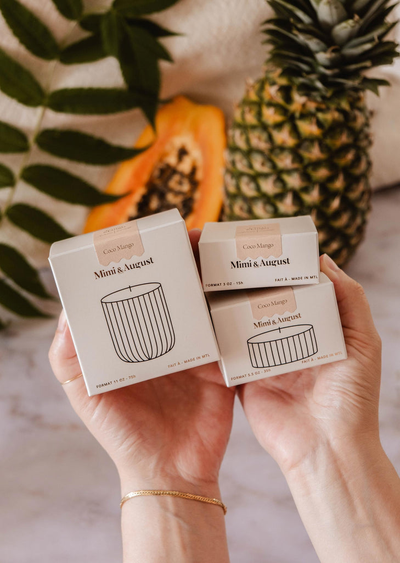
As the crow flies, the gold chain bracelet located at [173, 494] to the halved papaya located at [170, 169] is 28.3 centimeters.
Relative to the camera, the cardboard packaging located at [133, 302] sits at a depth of 38.4 centimeters.
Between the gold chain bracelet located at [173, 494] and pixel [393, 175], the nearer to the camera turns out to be the gold chain bracelet located at [173, 494].
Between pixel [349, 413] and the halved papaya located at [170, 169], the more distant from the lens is the halved papaya located at [170, 169].
